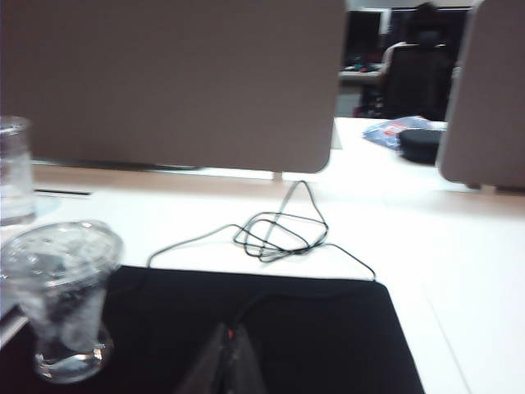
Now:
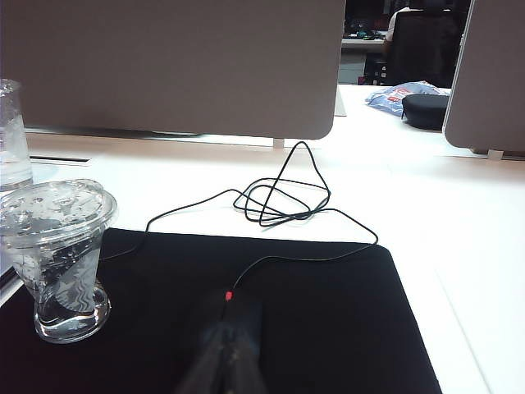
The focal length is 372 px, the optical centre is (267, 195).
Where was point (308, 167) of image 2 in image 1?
[305, 201]
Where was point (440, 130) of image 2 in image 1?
[433, 165]
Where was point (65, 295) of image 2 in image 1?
[69, 335]
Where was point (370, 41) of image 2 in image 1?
[366, 73]
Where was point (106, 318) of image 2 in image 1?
[108, 359]
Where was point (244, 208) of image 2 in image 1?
[244, 243]
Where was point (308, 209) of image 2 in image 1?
[307, 245]
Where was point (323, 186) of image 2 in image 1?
[321, 221]
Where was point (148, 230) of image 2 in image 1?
[150, 266]
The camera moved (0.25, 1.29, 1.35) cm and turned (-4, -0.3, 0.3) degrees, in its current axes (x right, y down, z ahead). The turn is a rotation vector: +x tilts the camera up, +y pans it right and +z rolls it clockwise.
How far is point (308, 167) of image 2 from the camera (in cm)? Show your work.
In image 1: (305, 201)
Lens distortion: small
Without the rotation = (305, 201) rotated by (4, 0.3, -0.3) degrees = (307, 175)
Parallax in y = 175 - 167 = 8 px, too small to triangulate
Depth by eye ≈ 64.4 cm
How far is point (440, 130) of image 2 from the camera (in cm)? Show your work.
In image 1: (433, 165)
Lens distortion: small
Without the rotation = (433, 165) rotated by (4, 0.3, -0.3) degrees = (436, 138)
Parallax in y = 138 - 130 = 8 px, too small to triangulate
Depth by eye ≈ 85.3 cm
